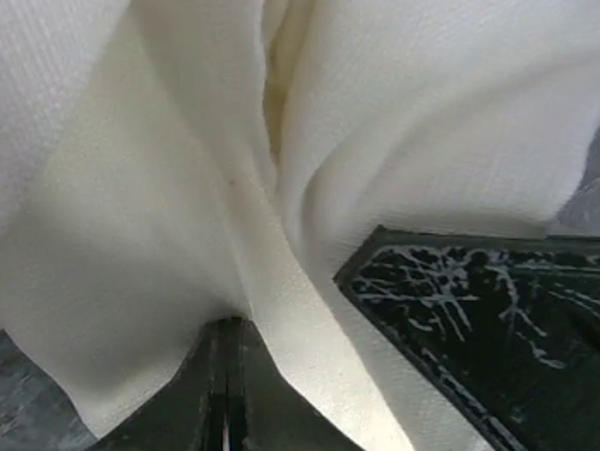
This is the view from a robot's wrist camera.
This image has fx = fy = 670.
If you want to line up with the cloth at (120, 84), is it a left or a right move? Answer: Left
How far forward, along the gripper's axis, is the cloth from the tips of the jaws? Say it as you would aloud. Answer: Nineteen millimetres
